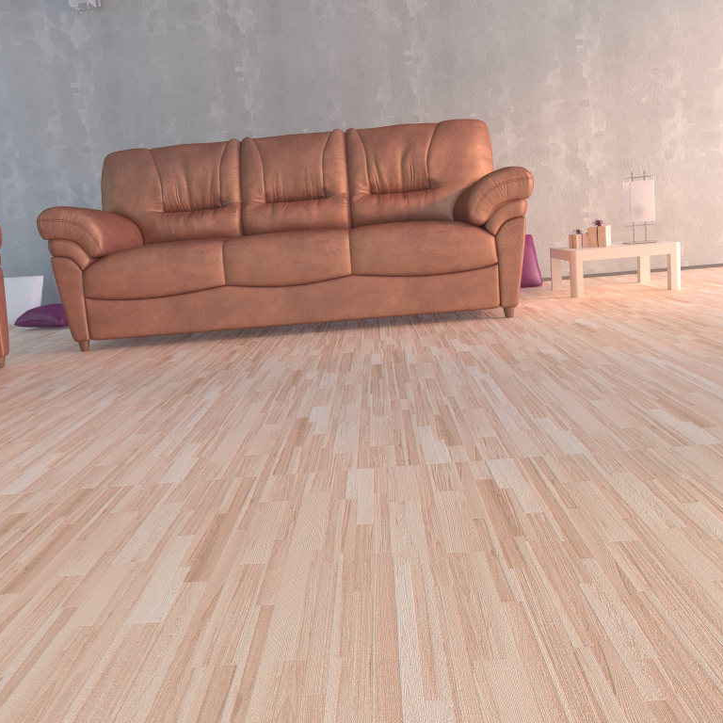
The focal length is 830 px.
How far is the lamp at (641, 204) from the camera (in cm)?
440.2
